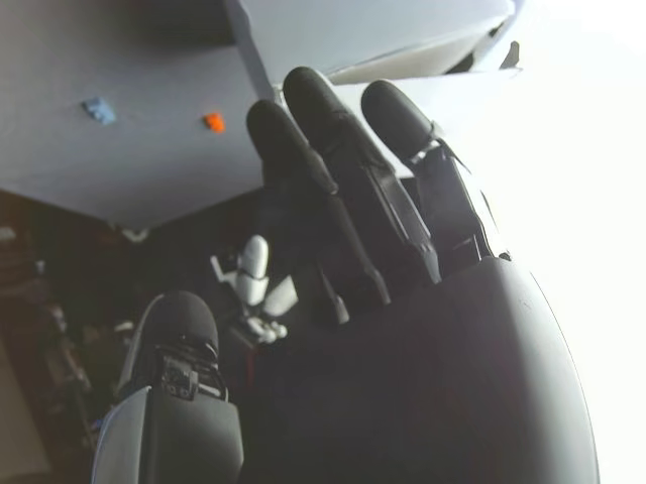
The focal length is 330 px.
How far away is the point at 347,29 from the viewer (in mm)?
175

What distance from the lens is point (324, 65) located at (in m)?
0.174

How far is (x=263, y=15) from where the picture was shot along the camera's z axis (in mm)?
168

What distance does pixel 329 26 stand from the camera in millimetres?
173

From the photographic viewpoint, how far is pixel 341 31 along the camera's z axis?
174 millimetres

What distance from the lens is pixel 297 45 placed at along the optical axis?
171 millimetres
